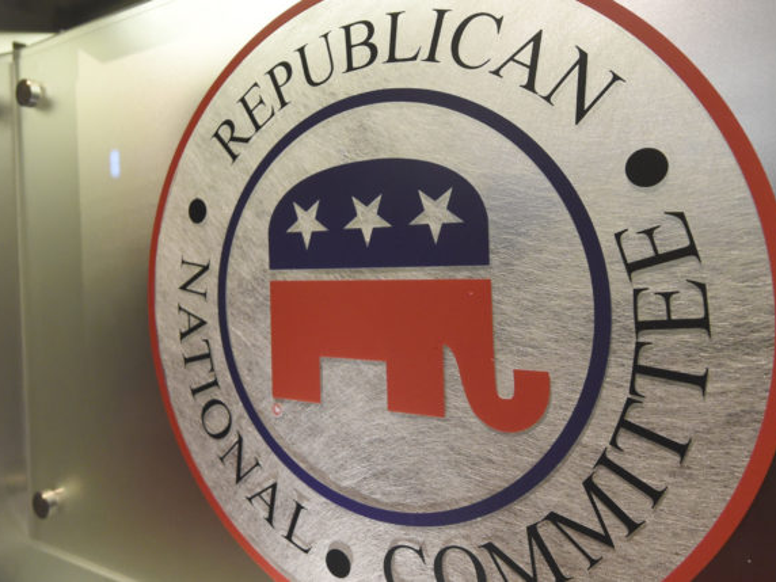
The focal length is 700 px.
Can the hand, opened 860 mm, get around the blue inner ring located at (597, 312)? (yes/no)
Yes
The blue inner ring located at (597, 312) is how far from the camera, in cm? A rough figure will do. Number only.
55
